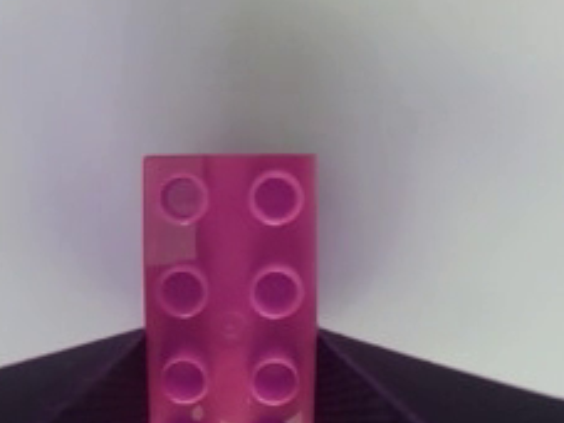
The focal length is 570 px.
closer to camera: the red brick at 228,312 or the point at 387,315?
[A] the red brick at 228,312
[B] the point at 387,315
[A]
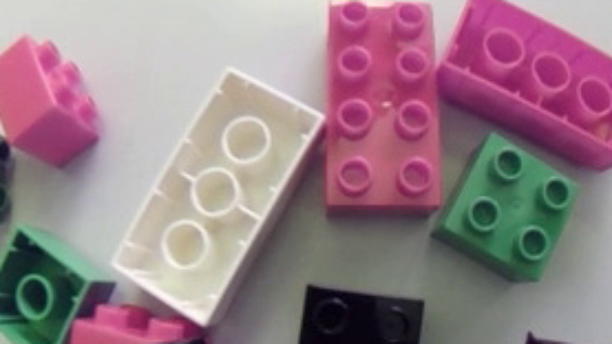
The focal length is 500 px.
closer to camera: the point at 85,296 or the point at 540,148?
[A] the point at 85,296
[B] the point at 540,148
[A]
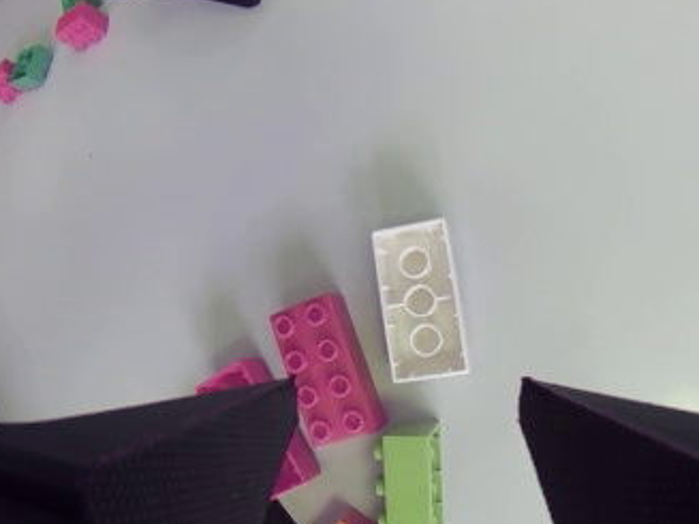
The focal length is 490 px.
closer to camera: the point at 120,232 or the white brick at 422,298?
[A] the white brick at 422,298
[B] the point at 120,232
[A]
